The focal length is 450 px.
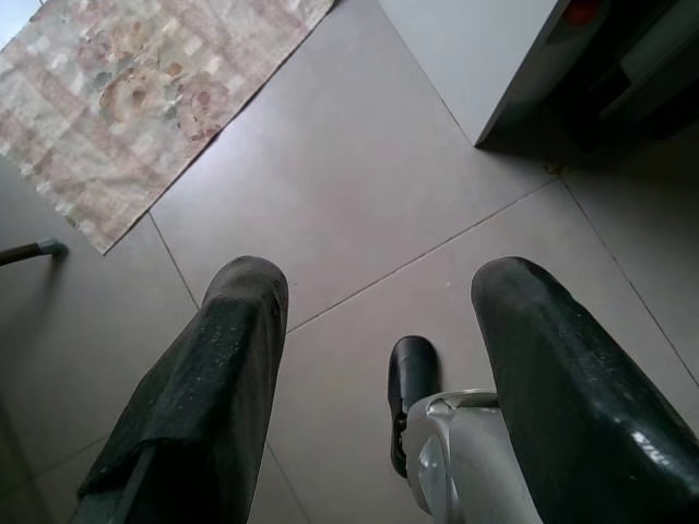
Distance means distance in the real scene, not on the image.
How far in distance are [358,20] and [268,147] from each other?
0.810ft

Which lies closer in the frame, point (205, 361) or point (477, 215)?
point (205, 361)

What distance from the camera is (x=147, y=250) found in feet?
2.297

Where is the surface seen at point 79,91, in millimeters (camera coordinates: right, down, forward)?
(-448, -284, 725)

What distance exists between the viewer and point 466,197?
0.661 m

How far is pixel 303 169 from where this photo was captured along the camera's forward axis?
0.686m

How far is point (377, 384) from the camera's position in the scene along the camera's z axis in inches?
25.62

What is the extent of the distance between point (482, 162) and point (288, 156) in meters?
0.293

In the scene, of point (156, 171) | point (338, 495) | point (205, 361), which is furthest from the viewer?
point (156, 171)

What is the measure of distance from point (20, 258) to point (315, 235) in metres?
0.442

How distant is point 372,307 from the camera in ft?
2.169

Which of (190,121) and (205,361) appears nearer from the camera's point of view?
(205,361)

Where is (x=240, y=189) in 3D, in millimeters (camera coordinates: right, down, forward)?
(-174, -116, 692)

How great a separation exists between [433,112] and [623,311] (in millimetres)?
399

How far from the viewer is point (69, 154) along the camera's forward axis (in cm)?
71.9

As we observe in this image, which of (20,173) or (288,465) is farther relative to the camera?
(20,173)

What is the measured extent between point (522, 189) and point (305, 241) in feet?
1.090

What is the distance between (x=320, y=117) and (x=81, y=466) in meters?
0.680

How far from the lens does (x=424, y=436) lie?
0.335m

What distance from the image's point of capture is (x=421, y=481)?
0.334 meters

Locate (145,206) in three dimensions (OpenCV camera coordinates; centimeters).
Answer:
(-32.8, -9.1, 70.4)

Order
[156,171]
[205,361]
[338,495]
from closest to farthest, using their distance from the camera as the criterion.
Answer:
1. [205,361]
2. [338,495]
3. [156,171]

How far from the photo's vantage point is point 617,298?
0.633 meters
